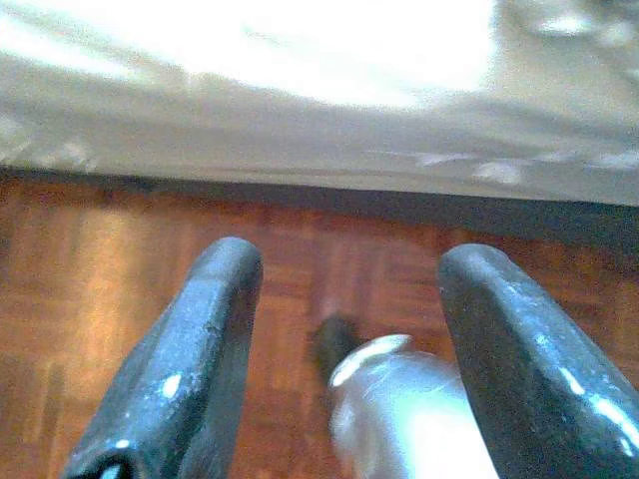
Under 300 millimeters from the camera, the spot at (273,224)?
no
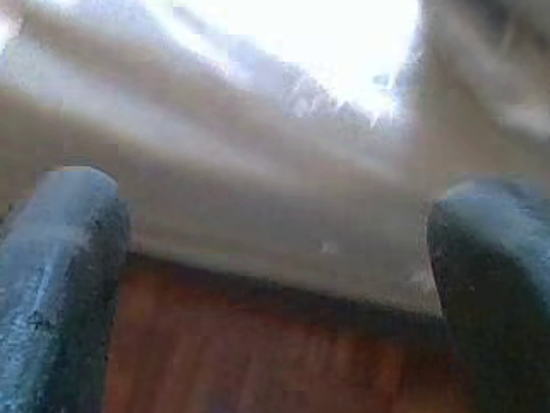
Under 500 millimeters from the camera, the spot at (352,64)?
yes
